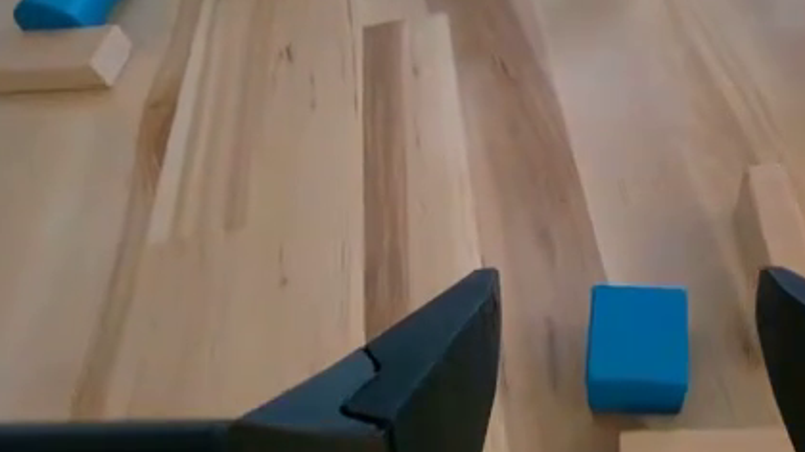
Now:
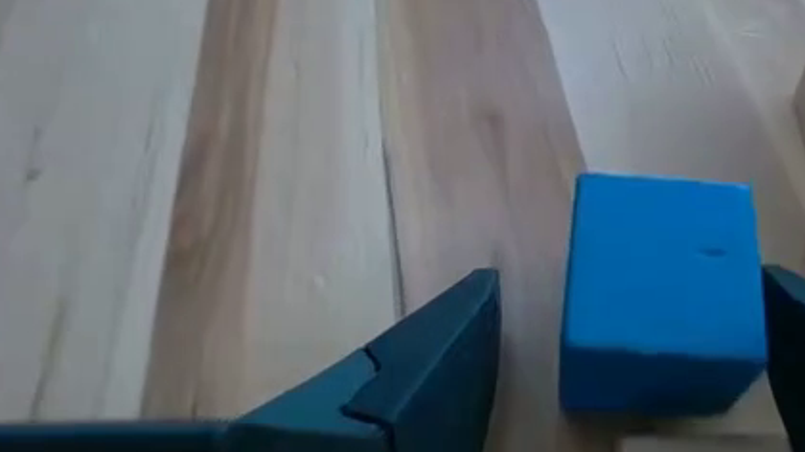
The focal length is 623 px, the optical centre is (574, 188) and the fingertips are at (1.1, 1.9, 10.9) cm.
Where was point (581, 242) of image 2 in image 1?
[596, 318]
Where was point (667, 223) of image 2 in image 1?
[640, 314]
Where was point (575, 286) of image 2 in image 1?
[592, 346]
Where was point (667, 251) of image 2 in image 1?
[640, 329]
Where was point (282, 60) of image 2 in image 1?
[414, 200]
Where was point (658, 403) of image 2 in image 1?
[639, 408]
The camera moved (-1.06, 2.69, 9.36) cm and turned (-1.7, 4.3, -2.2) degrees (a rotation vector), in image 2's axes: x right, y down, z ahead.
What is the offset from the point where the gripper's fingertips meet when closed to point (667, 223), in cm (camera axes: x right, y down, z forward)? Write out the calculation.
Match in image 1: (640, 314)
Lens distortion: small
Corrected for the turn = (640, 314) rotated by (1.7, -4.3, 2.2) degrees = (588, 296)
Disparity in x = 588 − 667 = -79 px
Pixels from centre = 588 − 574 = 14 px
Depth = (focal length × move right − pixels from centre × move ahead) / disparity = (623 × (-1.06) − 14 × 9.36) / (-79) = (-660.38 − 131.04) / (-79) = -791.42 / (-79) = 10.0 cm
Right of the camera = (x − centre x) × depth / focal length = (667 − 574) × 10.0 / 623 = 1.5 cm
Down from the camera = (y − centre y) × depth / focal length = (223 − 188) × 10.0 / 623 = 0.6 cm
From the fingertips = (right, down, depth) − fingertips = (1.5, 0.6, 10.0) − (1.1, 1.9, 10.9) = (0.4, -1.3, -0.9) cm
Between the fingers? maybe
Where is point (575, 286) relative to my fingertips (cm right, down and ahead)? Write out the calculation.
Match in image 1: (592, 346)
Lens distortion: small
Corrected for the turn = (592, 346) rotated by (1.7, -4.3, 2.2) degrees = (540, 326)
Disparity in y = 326 − 286 = 40 px
Pixels from centre = 326 − 188 = 138 px
Depth = (focal length × move down − pixels from centre × move ahead) / disparity = (623 × 2.69 − 138 × 9.36) / 40 = (1675.87 − 1291.68) / 40 = 384.19 / 40 = 9.6 cm
Right of the camera = (x − centre x) × depth / focal length = (575 − 574) × 9.6 / 623 = 0.0 cm
Down from the camera = (y − centre y) × depth / focal length = (286 − 188) × 9.6 / 623 = 1.5 cm
From the fingertips = (right, down, depth) − fingertips = (0.0, 1.5, 9.6) − (1.1, 1.9, 10.9) = (-1.1, -0.4, -1.3) cm
Between the fingers? yes
